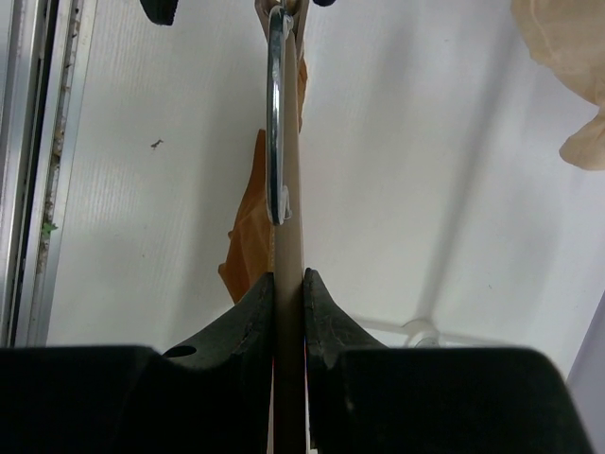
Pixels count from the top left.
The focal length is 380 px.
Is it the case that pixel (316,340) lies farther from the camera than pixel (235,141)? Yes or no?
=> No
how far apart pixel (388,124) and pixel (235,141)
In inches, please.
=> About 6.5 inches
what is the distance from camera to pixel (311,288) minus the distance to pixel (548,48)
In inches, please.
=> About -4.9 inches
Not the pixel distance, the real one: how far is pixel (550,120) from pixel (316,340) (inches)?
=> About 19.6 inches
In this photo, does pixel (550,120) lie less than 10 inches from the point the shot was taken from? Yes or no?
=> No
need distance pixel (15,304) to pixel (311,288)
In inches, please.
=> About 15.8 inches
